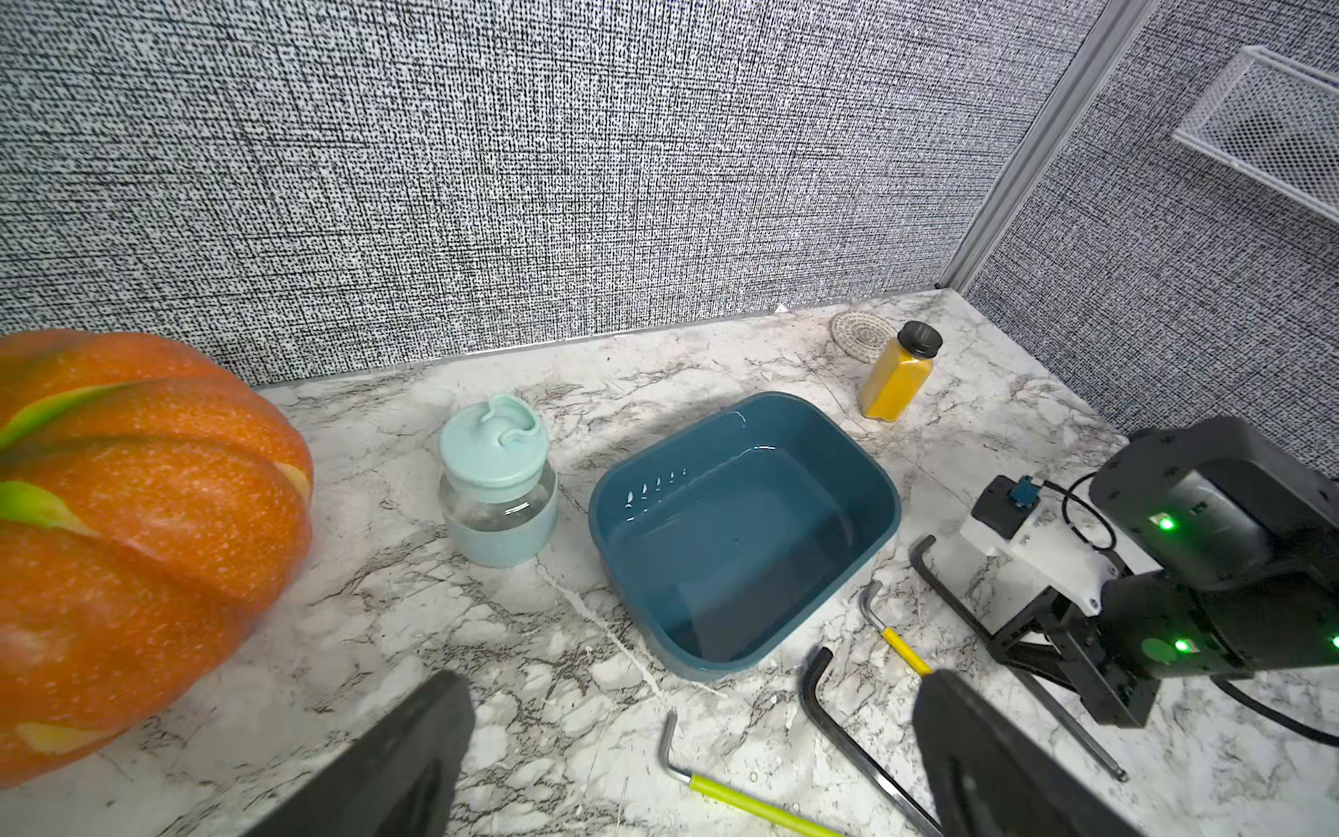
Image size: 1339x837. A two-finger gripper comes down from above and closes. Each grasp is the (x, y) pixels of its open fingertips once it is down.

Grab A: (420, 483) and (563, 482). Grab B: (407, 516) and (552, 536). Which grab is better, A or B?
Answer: A

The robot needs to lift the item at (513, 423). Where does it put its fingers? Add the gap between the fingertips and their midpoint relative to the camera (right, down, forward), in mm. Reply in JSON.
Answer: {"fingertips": [[425, 481], [565, 456]], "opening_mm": 87, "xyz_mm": [-121, 27, 310]}

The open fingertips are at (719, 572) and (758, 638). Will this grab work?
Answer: No

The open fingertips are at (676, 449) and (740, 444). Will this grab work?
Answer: No

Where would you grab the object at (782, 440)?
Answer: [[783, 585], [829, 647]]

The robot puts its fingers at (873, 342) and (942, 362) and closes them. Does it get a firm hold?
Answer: Yes

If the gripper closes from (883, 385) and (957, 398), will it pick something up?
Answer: No

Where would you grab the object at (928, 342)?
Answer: [[878, 350], [942, 365]]

